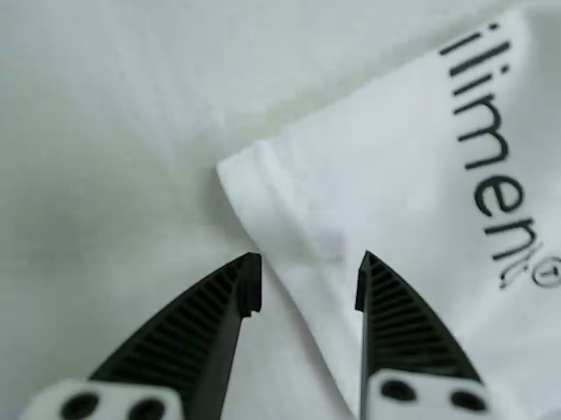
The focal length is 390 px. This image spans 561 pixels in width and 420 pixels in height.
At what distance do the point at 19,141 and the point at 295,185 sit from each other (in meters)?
0.096

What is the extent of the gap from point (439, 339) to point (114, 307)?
0.420ft

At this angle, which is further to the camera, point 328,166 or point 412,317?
point 328,166

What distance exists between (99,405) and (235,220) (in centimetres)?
8.9

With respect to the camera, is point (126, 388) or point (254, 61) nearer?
point (126, 388)

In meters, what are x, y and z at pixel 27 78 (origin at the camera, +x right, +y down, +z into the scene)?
(-0.081, -0.043, 0.128)

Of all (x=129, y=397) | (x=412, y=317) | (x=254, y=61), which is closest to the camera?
(x=129, y=397)

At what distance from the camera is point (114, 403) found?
71 millimetres

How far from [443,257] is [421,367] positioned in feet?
0.295

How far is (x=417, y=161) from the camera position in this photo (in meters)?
0.149

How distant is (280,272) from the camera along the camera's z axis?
0.160 meters

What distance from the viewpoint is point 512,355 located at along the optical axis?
18.0cm

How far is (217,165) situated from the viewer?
0.144 metres

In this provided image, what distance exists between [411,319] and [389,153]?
2.77 inches

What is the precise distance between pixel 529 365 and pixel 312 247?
119 mm

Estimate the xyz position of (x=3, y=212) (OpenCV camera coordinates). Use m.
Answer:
(-0.101, 0.001, 0.144)

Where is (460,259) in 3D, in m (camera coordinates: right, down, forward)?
(0.074, 0.020, 0.164)

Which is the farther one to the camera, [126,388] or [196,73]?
[196,73]

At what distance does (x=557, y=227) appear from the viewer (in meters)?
0.154

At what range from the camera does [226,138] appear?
0.140 metres

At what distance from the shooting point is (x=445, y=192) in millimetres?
153

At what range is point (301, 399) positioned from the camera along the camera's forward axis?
0.604 feet

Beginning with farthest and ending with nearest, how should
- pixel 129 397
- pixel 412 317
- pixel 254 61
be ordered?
pixel 254 61 → pixel 412 317 → pixel 129 397
